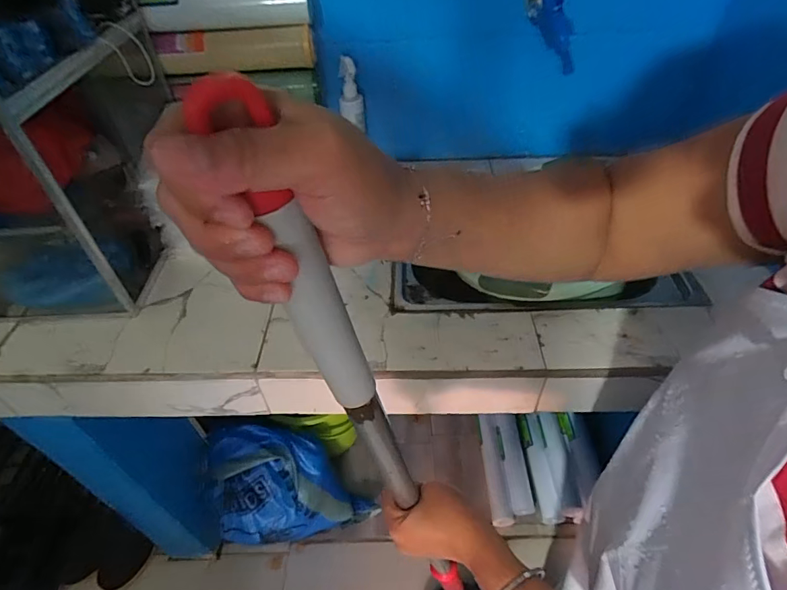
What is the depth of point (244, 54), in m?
0.760
